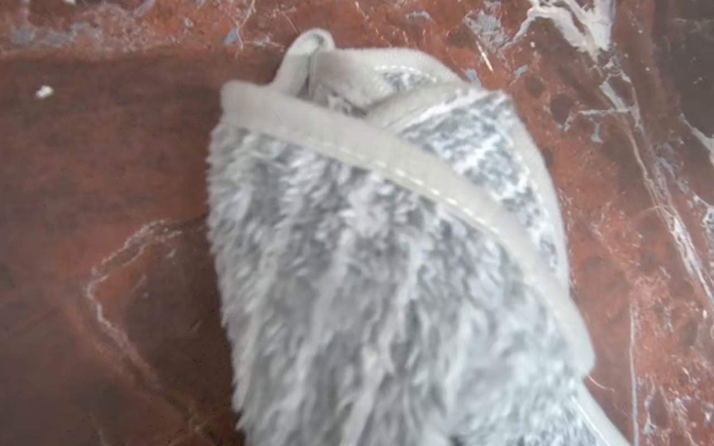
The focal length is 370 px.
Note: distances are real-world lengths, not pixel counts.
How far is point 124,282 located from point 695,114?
0.26m

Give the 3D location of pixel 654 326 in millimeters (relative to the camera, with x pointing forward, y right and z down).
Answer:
(155, 125, 41)

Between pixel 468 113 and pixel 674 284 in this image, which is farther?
pixel 674 284

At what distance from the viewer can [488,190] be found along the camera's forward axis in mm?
79

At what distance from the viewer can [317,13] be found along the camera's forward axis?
0.420 ft

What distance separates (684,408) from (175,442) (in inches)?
7.59

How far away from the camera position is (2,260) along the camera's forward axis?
86 millimetres

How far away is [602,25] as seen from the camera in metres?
0.18

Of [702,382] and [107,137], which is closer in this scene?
[107,137]

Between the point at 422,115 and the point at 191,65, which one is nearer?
the point at 422,115

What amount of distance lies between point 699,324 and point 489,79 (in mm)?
140

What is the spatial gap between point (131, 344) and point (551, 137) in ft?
0.53

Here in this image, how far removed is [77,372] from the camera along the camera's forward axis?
87mm

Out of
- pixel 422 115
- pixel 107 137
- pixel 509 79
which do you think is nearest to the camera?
pixel 422 115

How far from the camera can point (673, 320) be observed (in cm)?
15.9

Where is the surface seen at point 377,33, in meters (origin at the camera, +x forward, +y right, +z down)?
(0.135, 0.007, -0.062)

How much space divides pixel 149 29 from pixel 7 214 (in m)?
0.06

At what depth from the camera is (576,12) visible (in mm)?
175

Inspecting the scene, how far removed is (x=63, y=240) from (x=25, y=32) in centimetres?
5.1

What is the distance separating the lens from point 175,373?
0.09 metres

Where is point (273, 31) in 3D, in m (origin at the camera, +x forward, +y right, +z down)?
(0.121, -0.026, -0.056)

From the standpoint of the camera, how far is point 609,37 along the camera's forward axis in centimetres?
18.0

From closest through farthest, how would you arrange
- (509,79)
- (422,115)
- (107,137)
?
(422,115) → (107,137) → (509,79)
